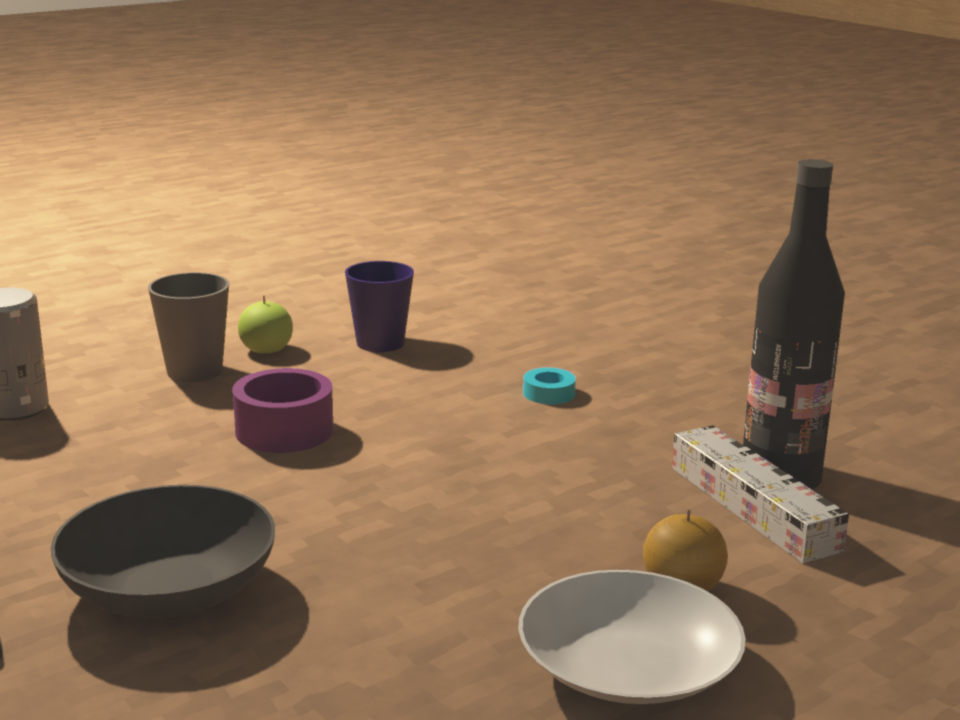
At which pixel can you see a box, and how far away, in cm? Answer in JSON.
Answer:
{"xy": [761, 494], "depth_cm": 117.8}

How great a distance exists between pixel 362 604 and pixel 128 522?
0.218 metres

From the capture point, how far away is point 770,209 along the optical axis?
7.006 ft

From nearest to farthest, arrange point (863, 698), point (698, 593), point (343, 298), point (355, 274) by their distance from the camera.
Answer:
point (863, 698)
point (698, 593)
point (355, 274)
point (343, 298)

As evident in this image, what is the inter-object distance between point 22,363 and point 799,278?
75.6 centimetres

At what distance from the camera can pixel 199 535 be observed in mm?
1143

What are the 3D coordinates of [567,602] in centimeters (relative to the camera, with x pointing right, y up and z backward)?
(6.7, -18.6, -104.8)

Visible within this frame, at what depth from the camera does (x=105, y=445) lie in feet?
4.358

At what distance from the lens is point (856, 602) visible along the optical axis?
108.8 cm

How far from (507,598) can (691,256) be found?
0.930 metres

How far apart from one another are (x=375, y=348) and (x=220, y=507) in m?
0.445

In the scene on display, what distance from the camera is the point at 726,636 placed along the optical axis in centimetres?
100.3

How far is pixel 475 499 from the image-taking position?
1.238 metres

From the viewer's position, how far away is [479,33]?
3.688m

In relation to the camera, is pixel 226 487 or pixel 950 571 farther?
pixel 226 487

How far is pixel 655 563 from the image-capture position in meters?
1.072

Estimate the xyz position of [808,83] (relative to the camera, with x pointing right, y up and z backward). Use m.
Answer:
(0.747, 0.629, -3.101)

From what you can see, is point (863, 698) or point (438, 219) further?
point (438, 219)
